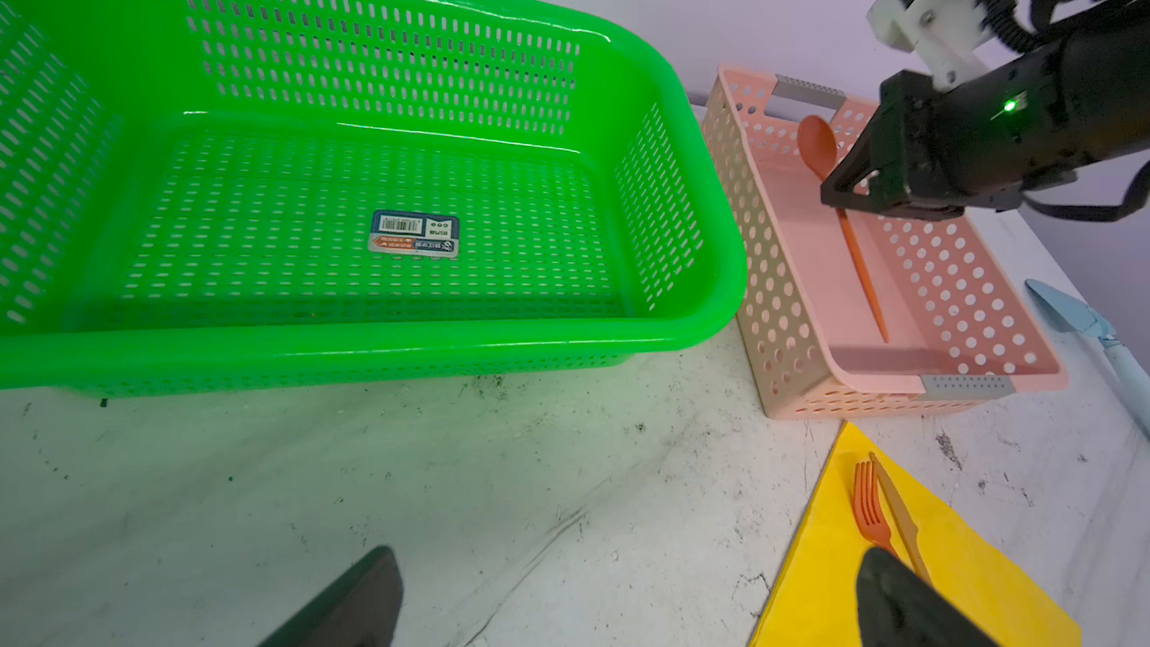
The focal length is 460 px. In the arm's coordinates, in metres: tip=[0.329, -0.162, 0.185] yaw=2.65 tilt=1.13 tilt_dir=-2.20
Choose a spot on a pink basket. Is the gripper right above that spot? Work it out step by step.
Pink basket: pixel (966, 350)
Going straight down, the gripper lands at: (533, 641)
Offset right in the picture: about 0.332 m
Offset up in the picture: about 0.190 m
Picture right, in the arm's axes = (cos(yaw), sin(yaw)) = (cos(2.65), sin(2.65)) = (-0.882, 0.472)
Picture up, in the arm's axes = (-sin(yaw), cos(yaw)) = (-0.472, -0.882)
Move = offset right * picture right + offset up * picture up = 0.332 * (-0.882, 0.472) + 0.190 * (-0.472, -0.882) = (-0.383, -0.011) m
New position = tip + move = (0.329, -0.162) + (-0.383, -0.011) = (-0.054, -0.173) m
Length of the move = sqrt((-0.383)^2 + (-0.011)^2) = 0.383 m
Lined up (within 0.02 m)? 0.383 >= 0.02, so no
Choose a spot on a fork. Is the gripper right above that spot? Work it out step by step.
Fork: pixel (868, 514)
Going straight down, the gripper lands at: (533, 641)
Offset right in the picture: about 0.214 m
Offset up in the picture: about 0.068 m
Picture right, in the arm's axes = (cos(yaw), sin(yaw)) = (cos(2.65), sin(2.65)) = (-0.882, 0.472)
Picture up, in the arm's axes = (-sin(yaw), cos(yaw)) = (-0.472, -0.882)
Move = offset right * picture right + offset up * picture up = 0.214 * (-0.882, 0.472) + 0.068 * (-0.472, -0.882) = (-0.221, 0.041) m
New position = tip + move = (0.329, -0.162) + (-0.221, 0.041) = (0.108, -0.121) m
Length of the move = sqrt((-0.221)^2 + 0.041^2) = 0.225 m
Lined up (within 0.02 m)? 0.225 >= 0.02, so no
